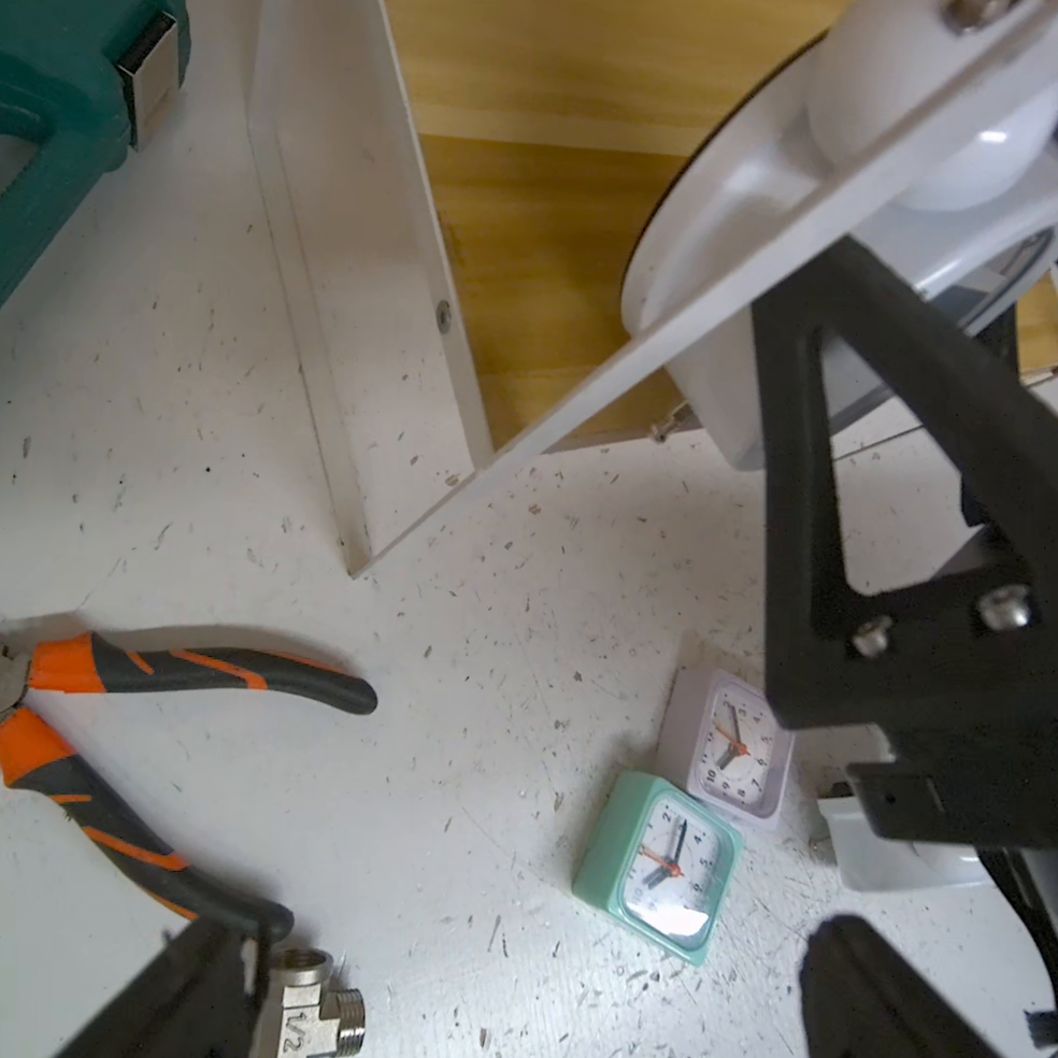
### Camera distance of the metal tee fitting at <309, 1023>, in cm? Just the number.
25.1

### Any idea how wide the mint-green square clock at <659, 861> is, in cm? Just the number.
6.5

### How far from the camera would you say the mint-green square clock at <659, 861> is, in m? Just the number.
0.318

